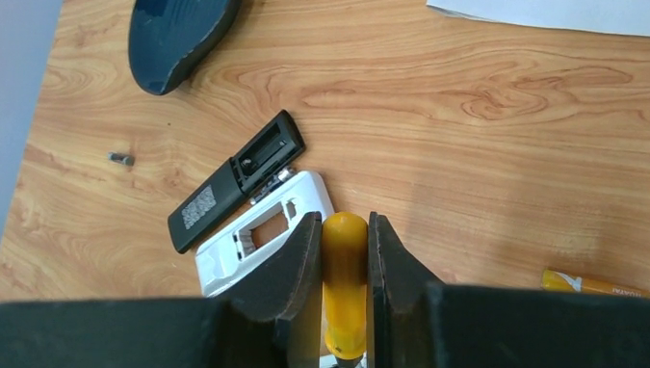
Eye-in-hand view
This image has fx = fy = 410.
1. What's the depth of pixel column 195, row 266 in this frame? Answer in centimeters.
The depth is 36.1 cm.
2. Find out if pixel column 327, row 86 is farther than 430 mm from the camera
nope
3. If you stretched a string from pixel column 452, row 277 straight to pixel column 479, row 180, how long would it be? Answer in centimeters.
They're about 5.6 cm apart.
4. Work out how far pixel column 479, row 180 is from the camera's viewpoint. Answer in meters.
0.225 m, roughly.
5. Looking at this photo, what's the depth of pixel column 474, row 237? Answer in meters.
Its depth is about 0.222 m.
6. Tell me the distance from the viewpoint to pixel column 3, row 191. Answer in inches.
Roughly 26.5 in from the viewpoint.
